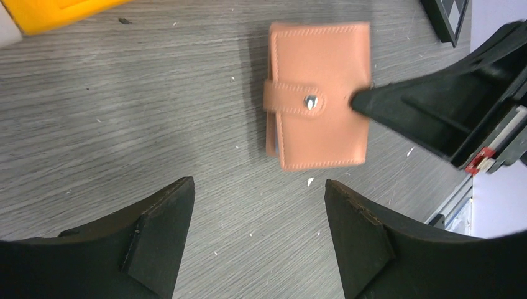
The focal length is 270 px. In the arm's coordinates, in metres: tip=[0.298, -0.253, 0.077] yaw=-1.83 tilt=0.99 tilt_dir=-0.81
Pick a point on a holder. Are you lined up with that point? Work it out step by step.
Holder: at (320, 93)
Spot straight below the gripper: (205, 169)
Offset right in the image ~ 0.067 m
Offset up in the image ~ 0.056 m
Image right, in the arm's axes = (cos(yaw), sin(yaw)) = (cos(-1.83), sin(-1.83)) = (-0.256, -0.967)
Image up, in the arm's axes = (-sin(yaw), cos(yaw)) = (0.967, -0.256)
Move = offset right * image right + offset up * image up = 0.067 * (-0.256, -0.967) + 0.056 * (0.967, -0.256) = (0.037, -0.079) m
Target = tip + move = (0.298, -0.253) + (0.037, -0.079) = (0.335, -0.332) m
Length of the move = sqrt(0.037**2 + (-0.079)**2) = 0.087 m
Lined up (within 0.02 m)? 0.087 >= 0.02, so no
